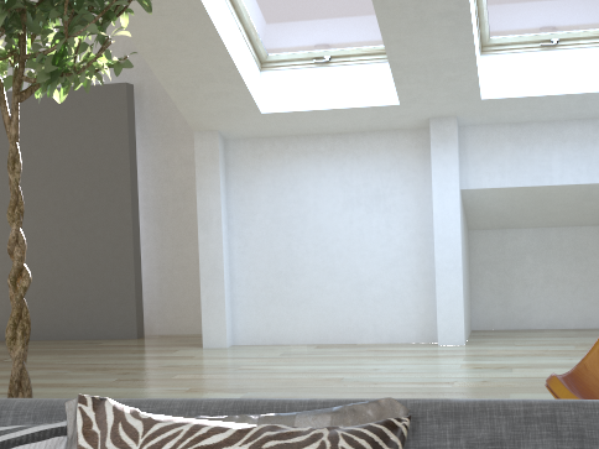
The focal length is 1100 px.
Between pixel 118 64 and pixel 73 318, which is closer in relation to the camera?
pixel 118 64

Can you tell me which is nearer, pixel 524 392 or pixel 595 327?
pixel 524 392

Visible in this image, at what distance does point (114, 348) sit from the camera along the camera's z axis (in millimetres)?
8918

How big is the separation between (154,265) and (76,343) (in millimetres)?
1005

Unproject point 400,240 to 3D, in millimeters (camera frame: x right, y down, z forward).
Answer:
(778, 125, 8534)

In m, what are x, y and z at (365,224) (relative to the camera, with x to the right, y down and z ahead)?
(0.51, 0.00, 8.59)

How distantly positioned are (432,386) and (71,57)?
14.2ft

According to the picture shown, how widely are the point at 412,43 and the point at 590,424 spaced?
5623 millimetres

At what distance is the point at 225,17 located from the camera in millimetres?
7424

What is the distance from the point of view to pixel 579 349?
7.80 metres

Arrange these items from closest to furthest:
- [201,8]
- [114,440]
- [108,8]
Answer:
[114,440] < [108,8] < [201,8]

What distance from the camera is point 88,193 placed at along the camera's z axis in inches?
379

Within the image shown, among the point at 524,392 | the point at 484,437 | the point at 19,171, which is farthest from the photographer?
the point at 524,392

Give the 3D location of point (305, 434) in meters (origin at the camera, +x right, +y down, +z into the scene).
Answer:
(0.01, 0.32, 1.69)

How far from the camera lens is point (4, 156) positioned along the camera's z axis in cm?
977

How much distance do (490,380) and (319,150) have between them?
2765 mm

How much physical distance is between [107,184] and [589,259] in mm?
4139

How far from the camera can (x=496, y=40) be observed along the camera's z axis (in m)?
7.94

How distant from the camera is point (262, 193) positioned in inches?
344

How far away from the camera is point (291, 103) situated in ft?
27.2

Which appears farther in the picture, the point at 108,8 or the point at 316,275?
the point at 316,275

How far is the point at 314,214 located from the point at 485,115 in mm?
1520

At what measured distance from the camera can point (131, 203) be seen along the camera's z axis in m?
9.54
